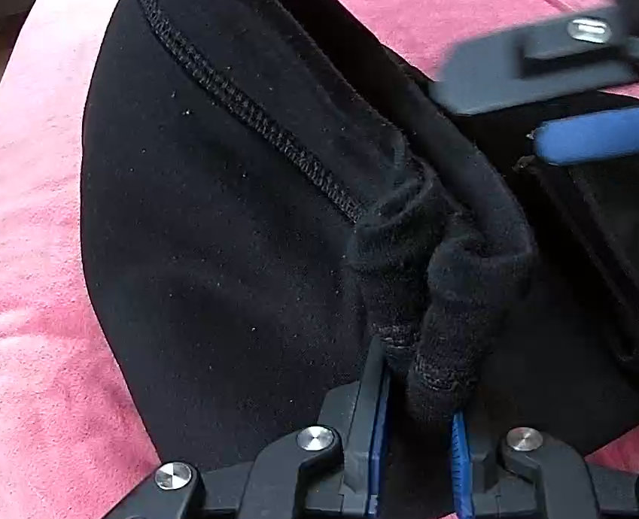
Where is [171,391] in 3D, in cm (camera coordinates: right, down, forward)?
(-5.5, 4.7, 15.7)

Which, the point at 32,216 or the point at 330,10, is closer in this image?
the point at 330,10

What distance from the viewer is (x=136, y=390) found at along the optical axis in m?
0.167

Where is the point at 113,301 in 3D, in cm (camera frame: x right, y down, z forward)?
(-8.4, 1.8, 17.4)

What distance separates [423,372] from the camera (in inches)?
3.42

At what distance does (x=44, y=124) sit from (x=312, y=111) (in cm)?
25.5

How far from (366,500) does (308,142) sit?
89 mm

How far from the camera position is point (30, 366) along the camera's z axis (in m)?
0.186

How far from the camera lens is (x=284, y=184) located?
0.427 ft

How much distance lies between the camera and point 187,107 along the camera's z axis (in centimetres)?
13.0

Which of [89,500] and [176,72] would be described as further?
[89,500]

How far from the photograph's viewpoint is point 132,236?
6.33 inches

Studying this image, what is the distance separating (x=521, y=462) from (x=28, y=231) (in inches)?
10.20

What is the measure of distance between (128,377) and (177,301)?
4.5cm

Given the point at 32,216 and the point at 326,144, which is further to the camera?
the point at 32,216

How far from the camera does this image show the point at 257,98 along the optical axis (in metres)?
0.121

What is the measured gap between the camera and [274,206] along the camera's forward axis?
0.134 metres

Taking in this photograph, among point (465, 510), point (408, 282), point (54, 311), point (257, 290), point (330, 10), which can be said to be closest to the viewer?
point (465, 510)

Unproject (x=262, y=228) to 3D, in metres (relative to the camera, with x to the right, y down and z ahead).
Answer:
(-0.017, -0.009, 0.139)

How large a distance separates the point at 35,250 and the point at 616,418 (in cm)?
29.5

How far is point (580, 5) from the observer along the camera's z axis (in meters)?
0.393

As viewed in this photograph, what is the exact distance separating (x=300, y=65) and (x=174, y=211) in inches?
2.56

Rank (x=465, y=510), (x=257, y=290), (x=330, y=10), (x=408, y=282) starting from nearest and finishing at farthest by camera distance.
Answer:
1. (x=465, y=510)
2. (x=408, y=282)
3. (x=330, y=10)
4. (x=257, y=290)
